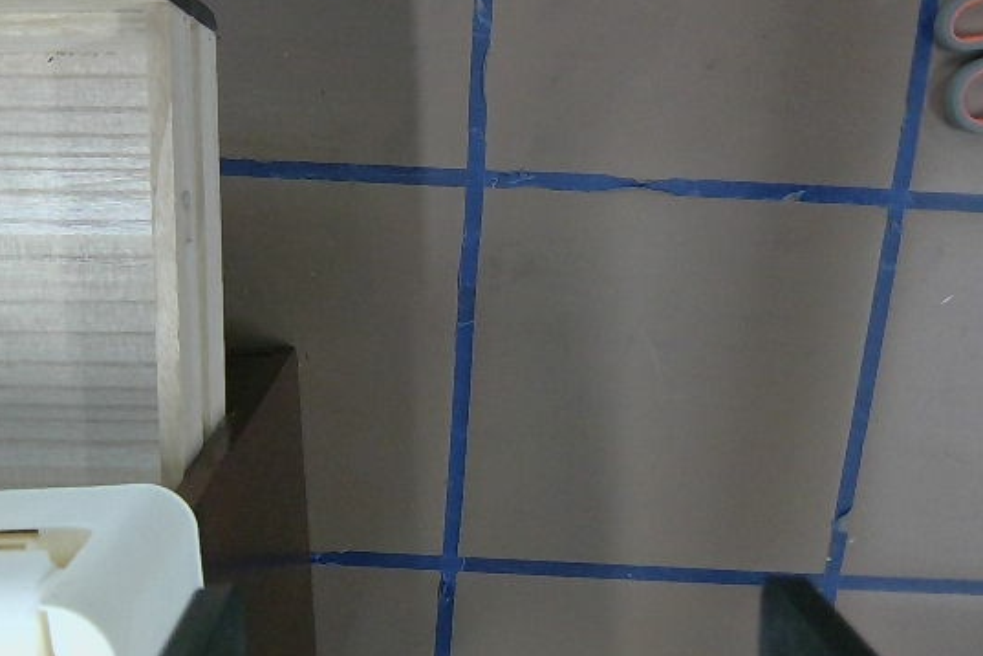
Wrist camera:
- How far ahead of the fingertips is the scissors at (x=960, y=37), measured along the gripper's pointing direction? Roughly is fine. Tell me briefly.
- Something like 31 cm.
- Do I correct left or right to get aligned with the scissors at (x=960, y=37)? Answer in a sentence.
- The answer is right.
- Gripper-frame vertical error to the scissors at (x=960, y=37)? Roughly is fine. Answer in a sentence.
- Move 17 cm up.
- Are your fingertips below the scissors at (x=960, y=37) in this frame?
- Yes.
